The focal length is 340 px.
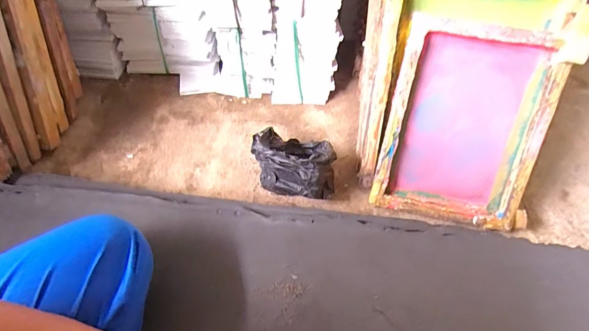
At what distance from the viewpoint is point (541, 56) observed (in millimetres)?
622

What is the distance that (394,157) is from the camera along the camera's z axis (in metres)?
0.721

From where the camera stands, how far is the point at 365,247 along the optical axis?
63.1cm

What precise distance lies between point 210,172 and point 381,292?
45.7 centimetres

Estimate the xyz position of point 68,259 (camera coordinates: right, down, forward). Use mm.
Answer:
(-302, 126, 462)

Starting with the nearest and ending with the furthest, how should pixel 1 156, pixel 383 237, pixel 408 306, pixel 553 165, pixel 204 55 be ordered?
pixel 408 306 < pixel 383 237 < pixel 1 156 < pixel 553 165 < pixel 204 55

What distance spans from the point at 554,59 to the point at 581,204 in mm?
358

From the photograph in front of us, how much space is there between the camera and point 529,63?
629mm

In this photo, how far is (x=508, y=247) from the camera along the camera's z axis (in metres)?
0.617

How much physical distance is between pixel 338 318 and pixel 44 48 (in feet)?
2.868

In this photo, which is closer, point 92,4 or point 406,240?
point 406,240

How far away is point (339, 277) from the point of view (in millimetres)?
607

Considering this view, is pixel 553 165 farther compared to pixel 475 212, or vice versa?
pixel 553 165

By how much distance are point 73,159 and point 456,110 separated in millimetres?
872

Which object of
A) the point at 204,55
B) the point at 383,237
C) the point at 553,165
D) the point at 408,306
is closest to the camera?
the point at 408,306

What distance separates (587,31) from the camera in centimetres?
58.6

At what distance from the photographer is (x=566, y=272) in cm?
60.5

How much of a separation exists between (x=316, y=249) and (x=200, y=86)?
630 millimetres

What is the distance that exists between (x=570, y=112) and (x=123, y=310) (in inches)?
44.02

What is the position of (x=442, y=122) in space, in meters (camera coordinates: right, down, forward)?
(0.300, -0.087, 0.697)

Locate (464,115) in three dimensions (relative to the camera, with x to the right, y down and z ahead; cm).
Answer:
(34.0, -9.9, 68.7)

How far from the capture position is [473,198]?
0.735m
